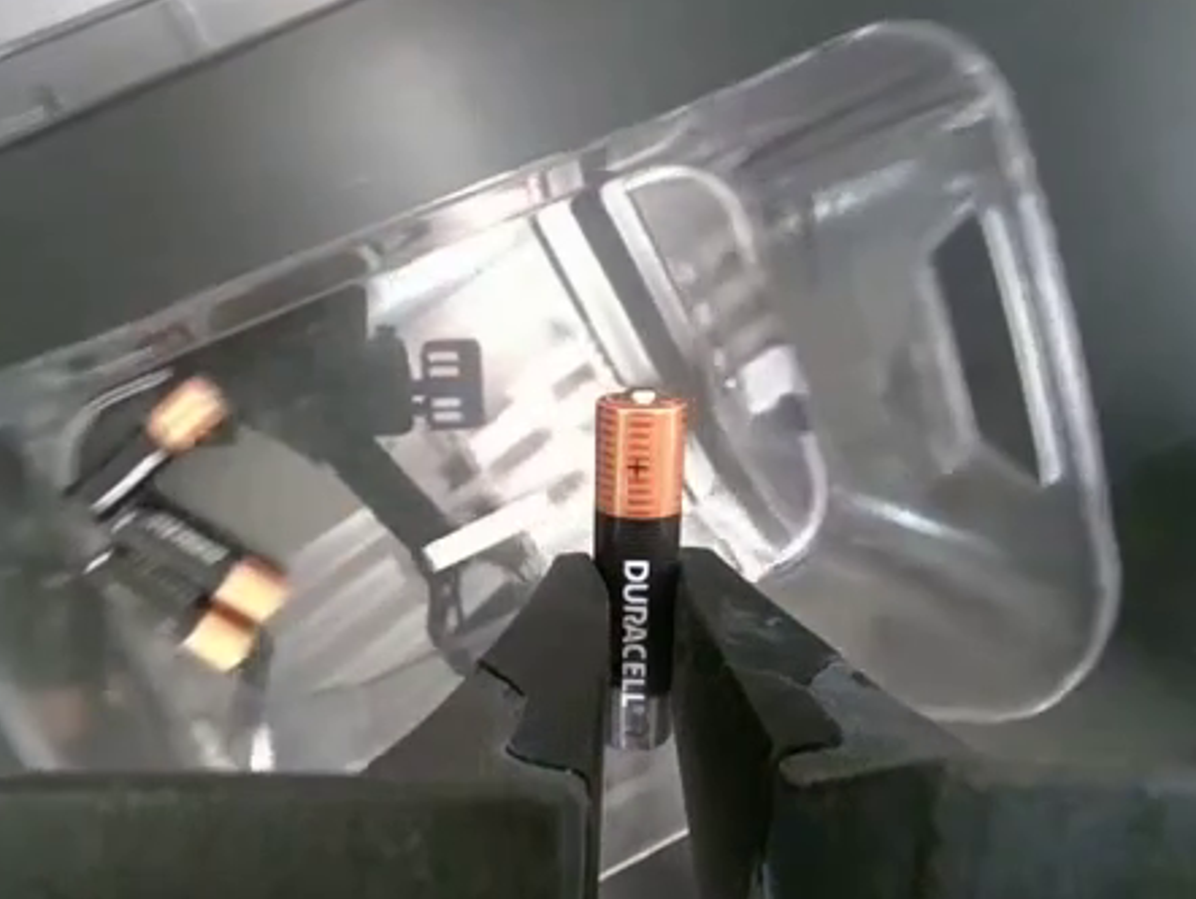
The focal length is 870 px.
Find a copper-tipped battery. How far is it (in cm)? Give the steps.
Position in the image: (190, 410)
Endpoints: (90, 509), (216, 386)
Apparent span = sqrt((216 - 90)^2 + (509 - 386)^2) = 176 px
Actual span ≈ 5.2 cm
Depth = focal length * actual span / apparent span = 870 * 5.2 / 176 = 25.7 cm
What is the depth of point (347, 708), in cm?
28.9
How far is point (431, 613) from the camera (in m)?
0.290
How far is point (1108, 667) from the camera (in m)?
0.375
